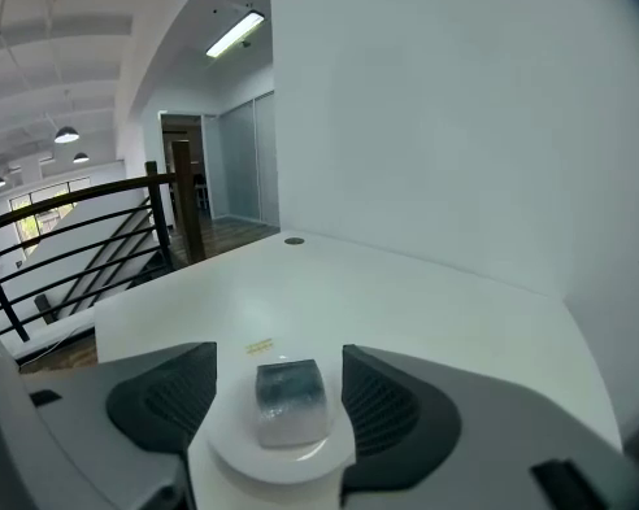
Operator: Is the point at (270, 327) nearer than 180 mm to the camera or not? Answer yes or no.
Robot: no
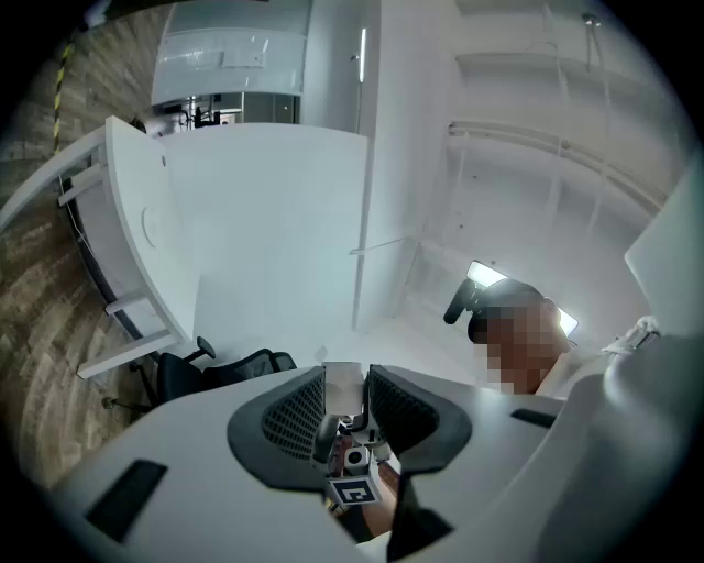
Operator: Is the point at (443, 224) nearer than 3000 mm to the camera or not? Answer yes or no.
Robot: yes
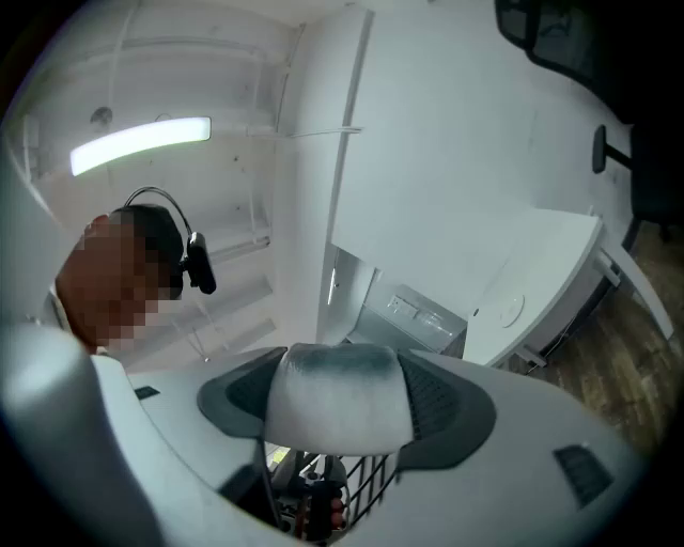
Operator: Is the point at (231, 261) nearer than 3300 mm to the camera or not? Answer yes or no.
Robot: yes
